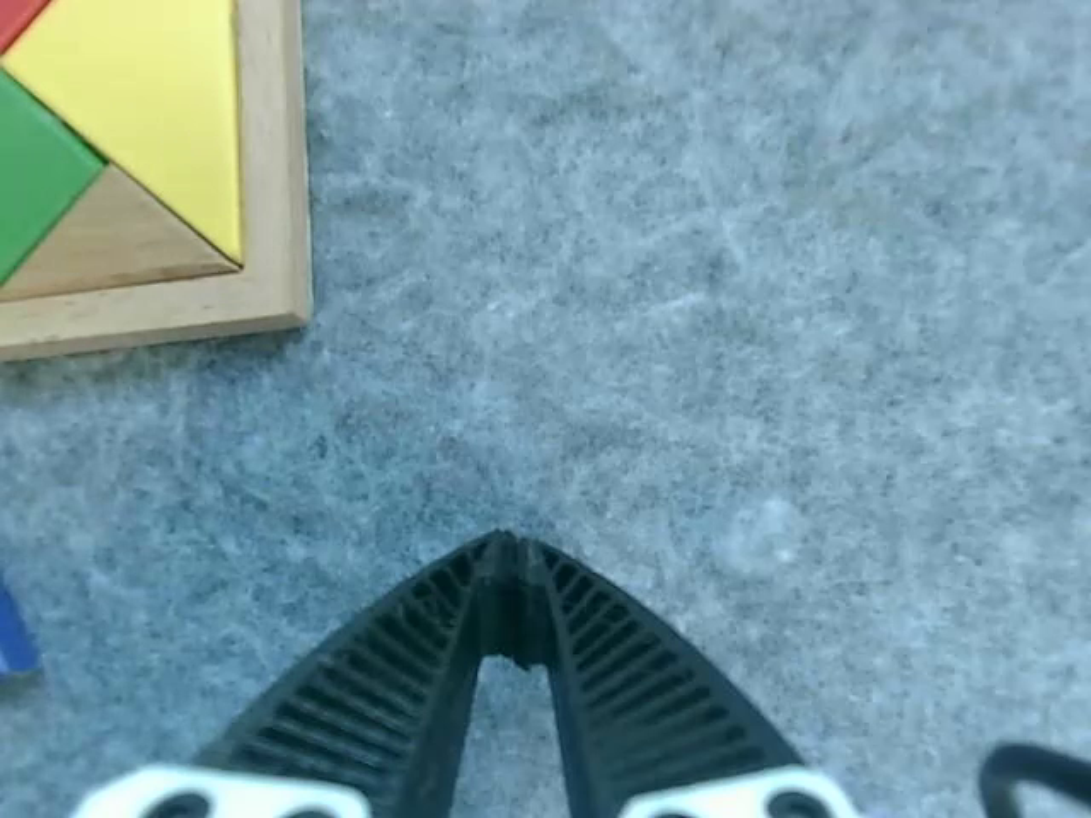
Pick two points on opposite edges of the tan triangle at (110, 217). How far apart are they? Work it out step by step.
Actual size ≈ 2.3 cm
Opposite edges: (104, 170), (119, 284)
Apparent size = √((119 − 104)² + (284 − 170)²) = 115 px
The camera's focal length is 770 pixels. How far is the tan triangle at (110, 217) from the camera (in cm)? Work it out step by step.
Distance = focal length × actual size ÷ apparent size = 770 × 2.3 ÷ 115 = 15.4 cm
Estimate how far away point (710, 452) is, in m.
0.137
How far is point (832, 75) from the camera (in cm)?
14.5
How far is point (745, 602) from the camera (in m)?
0.132
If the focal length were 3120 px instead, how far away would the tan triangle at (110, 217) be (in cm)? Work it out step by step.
Distance = focal length × actual size ÷ apparent size = 3120 × 2.3 ÷ 115 = 62.4 cm
